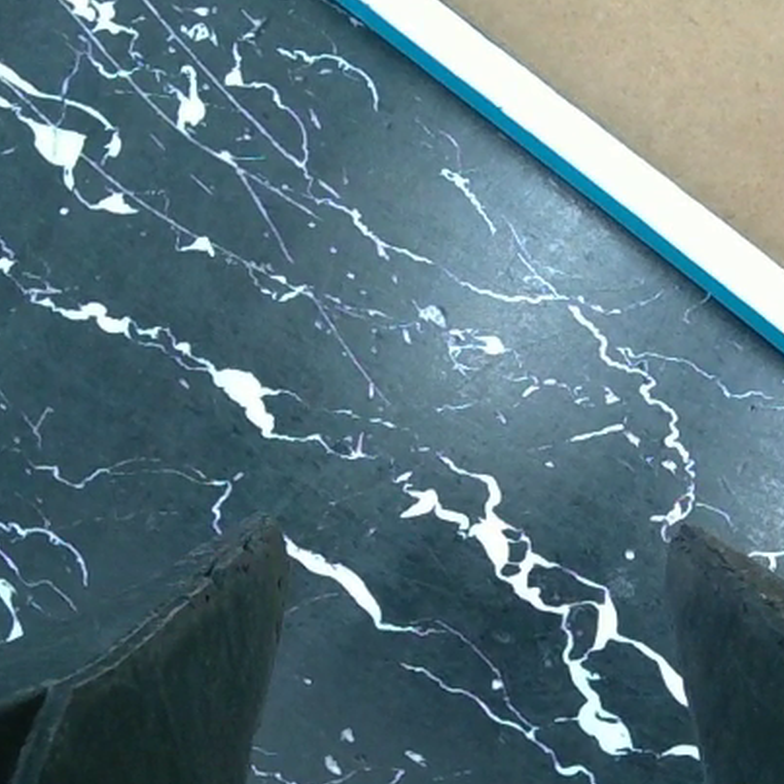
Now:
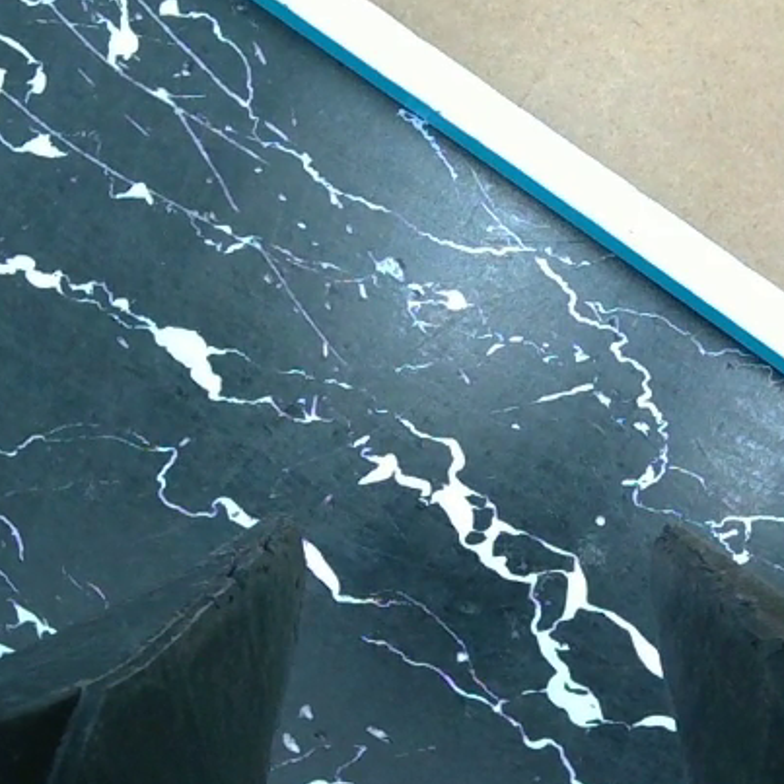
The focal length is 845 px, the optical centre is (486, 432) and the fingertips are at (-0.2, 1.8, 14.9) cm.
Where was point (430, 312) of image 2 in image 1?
[470, 356]
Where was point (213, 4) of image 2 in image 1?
[273, 74]
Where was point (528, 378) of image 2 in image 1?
[561, 418]
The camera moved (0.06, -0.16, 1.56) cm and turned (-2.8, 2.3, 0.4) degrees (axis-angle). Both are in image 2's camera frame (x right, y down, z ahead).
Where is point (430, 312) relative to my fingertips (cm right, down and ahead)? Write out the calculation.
Same point in image 1: (470, 356)
Lens distortion: small
Without the rotation = (470, 356) rotated by (2.8, -2.3, -0.4) degrees = (435, 314)
Shift in x = 435 - 430 = 5 px, too small to triangulate
Depth by eye ≈ 26.0 cm
Right of the camera = (x - centre x) * depth / focal length = (430 - 486) * 26.0 / 845 = -1.7 cm
Down from the camera = (y - centre y) * depth / focal length = (312 - 432) * 26.0 / 845 = -3.7 cm
From the fingertips = (right, down, depth) - fingertips = (-1.7, -3.7, 26.0) - (-0.2, 1.8, 14.9) = (-1.5, -5.5, 11.1) cm
Would closing now pinch that exact spot? no
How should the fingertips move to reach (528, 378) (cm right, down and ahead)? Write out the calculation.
Same point in image 1: (561, 418)
Lens distortion: small
Without the rotation = (561, 418) rotated by (2.8, -2.3, -0.4) degrees = (527, 376)
Shift in y = 376 - 378 = -2 px, too small to triangulate
Depth by eye ≈ 26.0 cm
Right of the camera = (x - centre x) * depth / focal length = (528 - 486) * 26.0 / 845 = 1.3 cm
Down from the camera = (y - centre y) * depth / focal length = (378 - 432) * 26.0 / 845 = -1.7 cm
From the fingertips = (right, down, depth) - fingertips = (1.3, -1.7, 26.0) - (-0.2, 1.8, 14.9) = (1.5, -3.5, 11.1) cm
Would closing now pinch that exact spot? no
